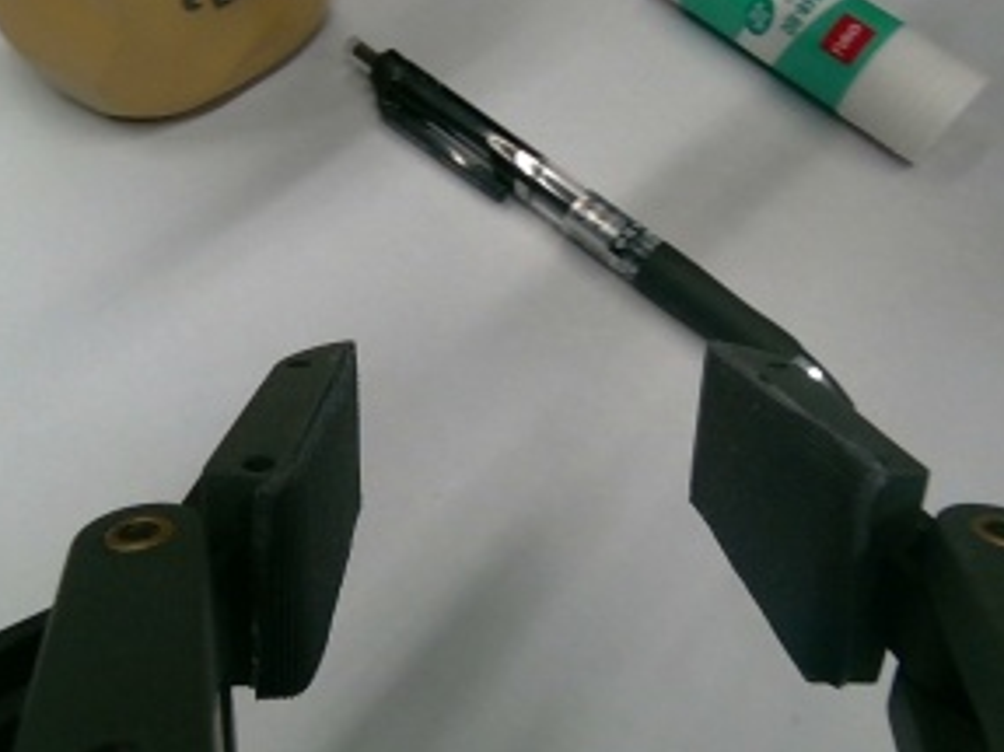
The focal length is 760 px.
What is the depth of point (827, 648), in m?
0.077
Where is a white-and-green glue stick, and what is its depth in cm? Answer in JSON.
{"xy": [830, 43], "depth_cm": 19.7}
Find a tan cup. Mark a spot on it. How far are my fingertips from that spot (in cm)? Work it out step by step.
Where the fingertips would meet: pixel (543, 446), depth ~ 11.4 cm
Tan cup: pixel (148, 43), depth ~ 16.3 cm
Ahead = object depth - fingertip depth = 16.3 - 11.4 = 4.9 cm
Right of the fingertips ~ -8.1 cm
Down from the fingertips ~ -8.4 cm
Distance = sqrt(ahead**2 + right**2 + down**2) = sqrt(4.9**2 + (-8.1)**2 + (-8.4)**2) = 12.7 cm
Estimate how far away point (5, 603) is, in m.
0.132
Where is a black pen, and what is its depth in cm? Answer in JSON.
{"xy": [502, 166], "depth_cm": 18.2}
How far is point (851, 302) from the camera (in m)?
0.183
